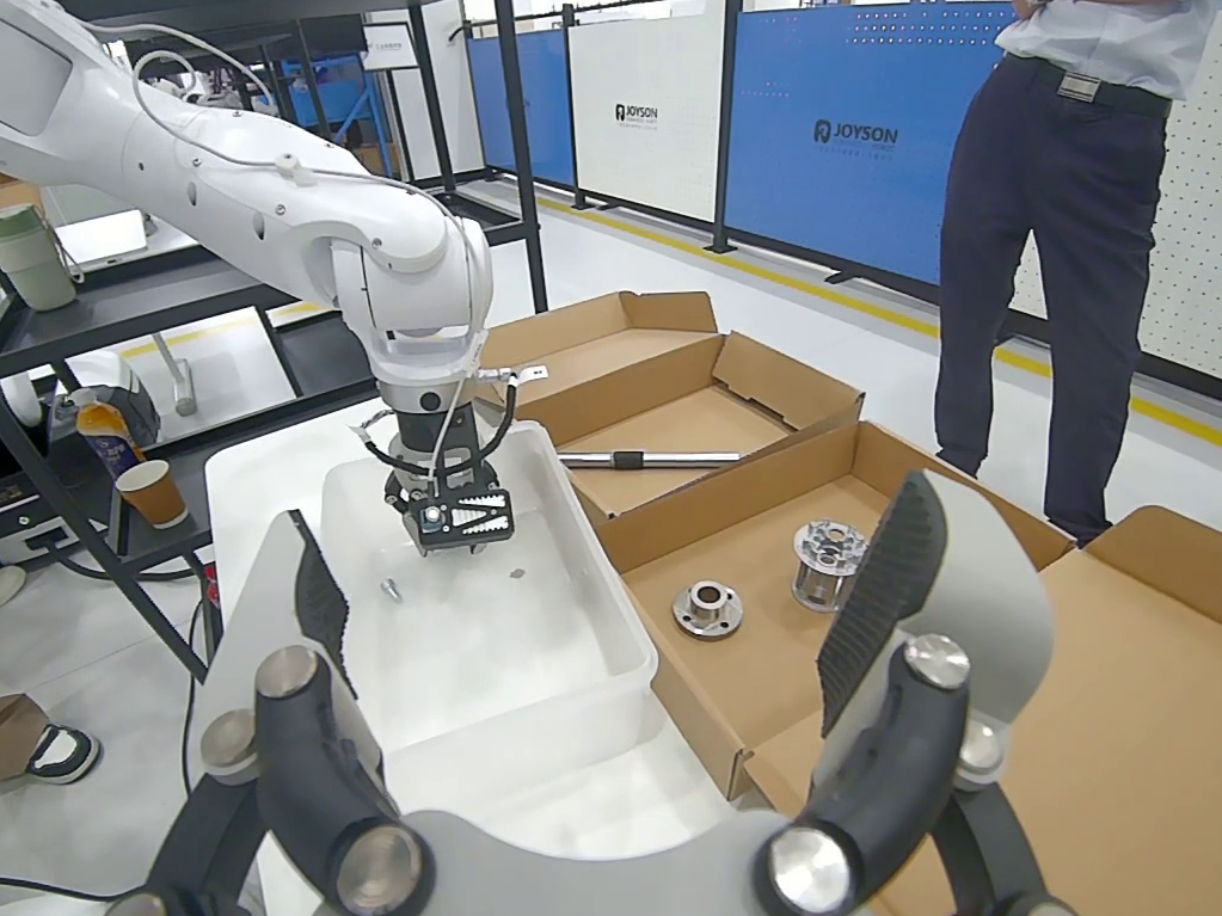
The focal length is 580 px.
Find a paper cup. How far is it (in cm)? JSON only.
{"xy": [146, 485], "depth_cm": 87.2}
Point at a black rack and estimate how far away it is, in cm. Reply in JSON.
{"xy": [173, 288], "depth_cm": 79.7}
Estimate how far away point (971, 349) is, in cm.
113.2
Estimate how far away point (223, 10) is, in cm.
68.1
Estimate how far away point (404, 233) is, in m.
0.36
